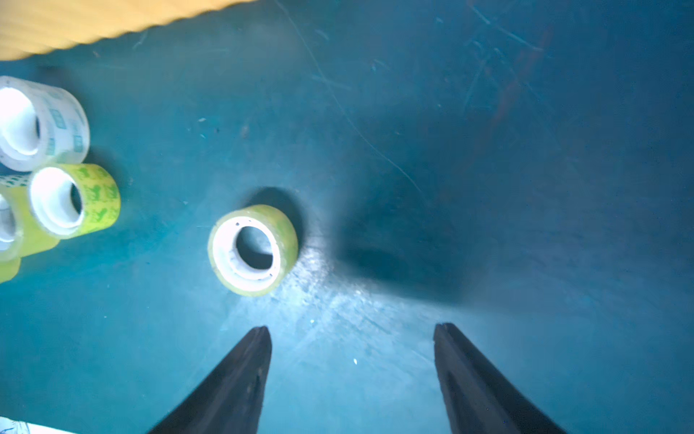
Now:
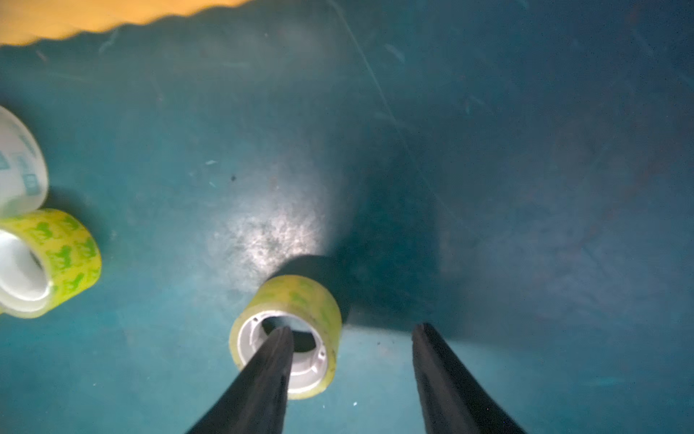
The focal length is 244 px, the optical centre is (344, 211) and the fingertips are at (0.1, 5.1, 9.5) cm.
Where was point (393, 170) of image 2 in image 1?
[327, 116]
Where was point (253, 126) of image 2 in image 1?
[231, 92]
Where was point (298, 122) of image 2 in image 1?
[262, 87]
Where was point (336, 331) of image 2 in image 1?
[293, 246]
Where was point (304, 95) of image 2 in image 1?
[266, 68]
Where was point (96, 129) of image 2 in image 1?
[126, 101]
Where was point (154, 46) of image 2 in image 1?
[170, 42]
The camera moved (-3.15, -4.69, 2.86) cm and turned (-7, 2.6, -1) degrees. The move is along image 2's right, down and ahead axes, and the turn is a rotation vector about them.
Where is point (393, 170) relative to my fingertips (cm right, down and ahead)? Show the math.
Same point in image 1: (327, 116)
Lens distortion: small
Without the rotation = (327, 116) rotated by (7, -2.6, 1) degrees = (317, 79)
Disparity in y = 79 - 170 = -91 px
Pixels from centre = 79 - 211 = -132 px
Depth = (focal length × move down - pixels from centre × move ahead) / disparity = (244 × (-4.69) - (-132) × 2.86) / (-91) = (-1144.36 - (-377.52)) / (-91) = -766.84 / (-91) = 8.4 cm
Right of the camera = (x - centre x) × depth / focal length = (393 - 344) × 8.4 / 244 = 1.7 cm
Down from the camera = (y - centre y) × depth / focal length = (170 - 211) × 8.4 / 244 = -1.4 cm
Offset = (right, down, depth) - fingertips = (1.7, -1.4, 8.4) - (0.1, 5.1, 9.5) = (1.6, -6.5, -1.1) cm
Is that point where the fingertips would close? no
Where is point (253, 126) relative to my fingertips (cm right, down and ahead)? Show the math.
Same point in image 1: (231, 92)
Lens distortion: small
Without the rotation = (231, 92) rotated by (7, -2.6, 1) degrees = (211, 47)
Disparity in y = 47 - 126 = -79 px
Pixels from centre = 47 - 211 = -164 px
Depth = (focal length × move down - pixels from centre × move ahead) / disparity = (244 × (-4.69) - (-164) × 2.86) / (-79) = (-1144.36 - (-469.04)) / (-79) = -675.32 / (-79) = 8.5 cm
Right of the camera ≈ -3.2 cm
Down from the camera ≈ -2.7 cm
Offset = (right, down, depth) - fingertips = (-3.2, -2.7, 8.5) - (0.1, 5.1, 9.5) = (-3.3, -7.8, -1.0) cm
Is that point where the fingertips would close? no
